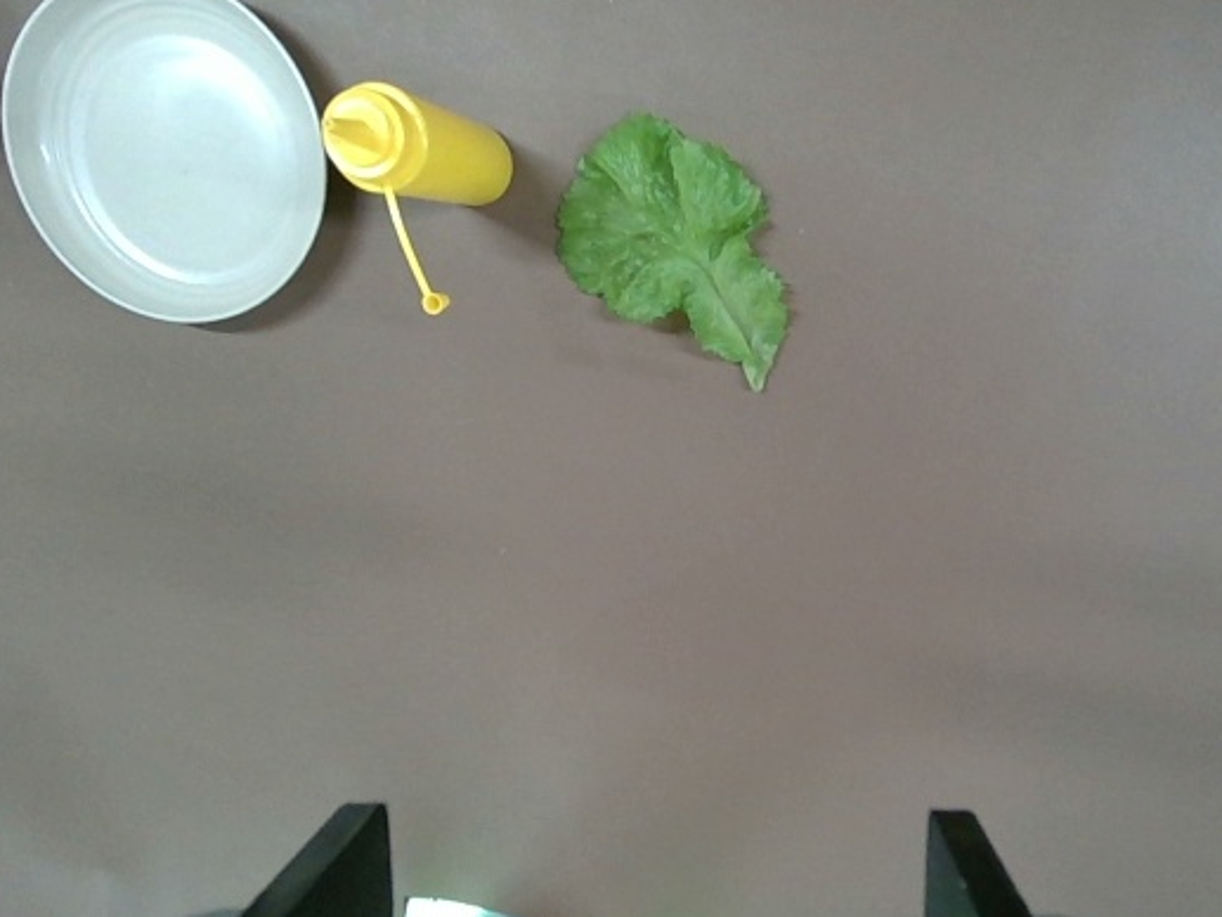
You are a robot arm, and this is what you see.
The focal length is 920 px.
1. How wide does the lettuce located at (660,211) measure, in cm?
~14.0 cm
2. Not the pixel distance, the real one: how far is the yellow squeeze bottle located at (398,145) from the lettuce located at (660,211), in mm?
~169 mm
